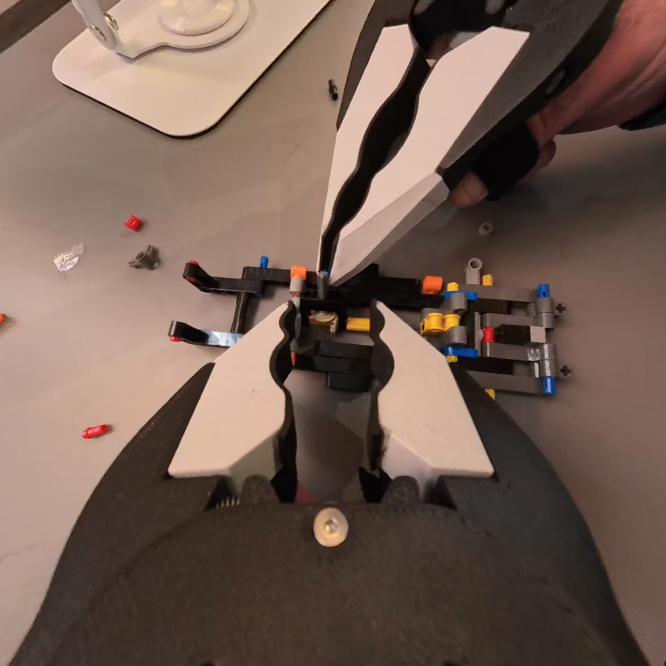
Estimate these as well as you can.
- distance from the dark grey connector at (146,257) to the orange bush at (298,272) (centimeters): 9.9
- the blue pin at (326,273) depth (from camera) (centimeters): 13.5
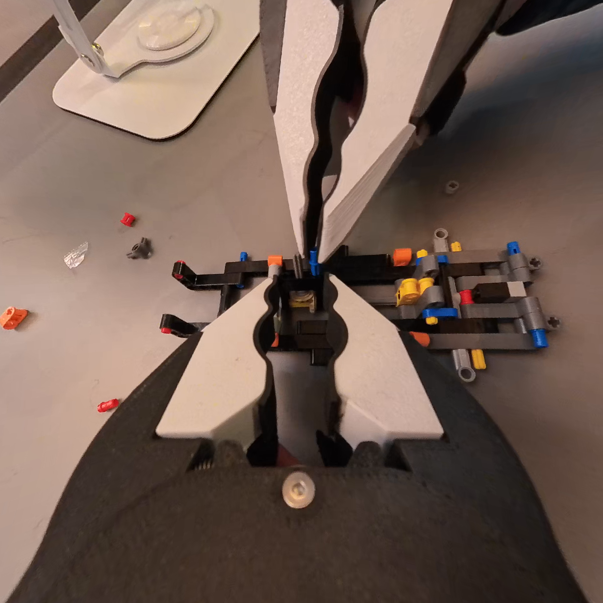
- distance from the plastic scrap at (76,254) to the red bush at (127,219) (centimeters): 4.8
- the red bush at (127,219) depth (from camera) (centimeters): 19.6
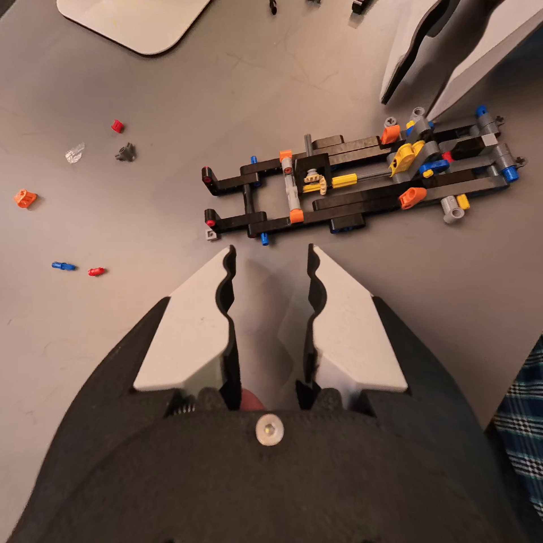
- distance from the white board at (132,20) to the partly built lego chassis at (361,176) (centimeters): 27.4
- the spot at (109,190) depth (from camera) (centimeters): 19.5
